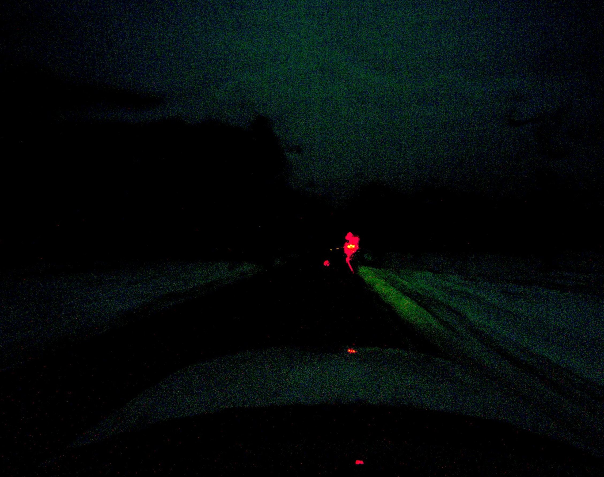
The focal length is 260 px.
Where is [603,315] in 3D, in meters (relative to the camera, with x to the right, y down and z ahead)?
(8.48, 2.14, 6.66)

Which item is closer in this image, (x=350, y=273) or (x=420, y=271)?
(x=350, y=273)

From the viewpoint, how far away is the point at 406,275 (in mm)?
14562

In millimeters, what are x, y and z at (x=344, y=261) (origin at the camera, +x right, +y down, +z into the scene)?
(4354, 2348, 25366)

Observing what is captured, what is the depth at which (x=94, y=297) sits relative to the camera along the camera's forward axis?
12.6 metres

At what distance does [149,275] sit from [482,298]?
22547mm

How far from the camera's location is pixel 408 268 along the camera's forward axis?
1903cm

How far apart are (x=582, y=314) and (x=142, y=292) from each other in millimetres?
17609

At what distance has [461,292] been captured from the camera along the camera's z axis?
9.73 meters

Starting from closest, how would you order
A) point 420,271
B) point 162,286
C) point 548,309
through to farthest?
1. point 548,309
2. point 162,286
3. point 420,271

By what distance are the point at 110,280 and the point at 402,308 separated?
19767 millimetres

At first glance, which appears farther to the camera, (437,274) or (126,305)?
(437,274)

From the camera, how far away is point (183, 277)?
19.1 meters

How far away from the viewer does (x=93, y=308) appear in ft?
33.8

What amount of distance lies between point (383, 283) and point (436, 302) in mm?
2719

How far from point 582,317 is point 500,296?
8.18 ft

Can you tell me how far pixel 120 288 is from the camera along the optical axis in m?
15.4

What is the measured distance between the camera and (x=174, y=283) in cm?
1692

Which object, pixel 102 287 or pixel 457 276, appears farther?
pixel 102 287

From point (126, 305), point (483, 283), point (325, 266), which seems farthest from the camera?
point (325, 266)

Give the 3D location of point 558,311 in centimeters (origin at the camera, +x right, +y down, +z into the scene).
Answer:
(776, 218, 725)

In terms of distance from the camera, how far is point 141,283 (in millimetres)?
16882

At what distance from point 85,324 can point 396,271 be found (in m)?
16.0
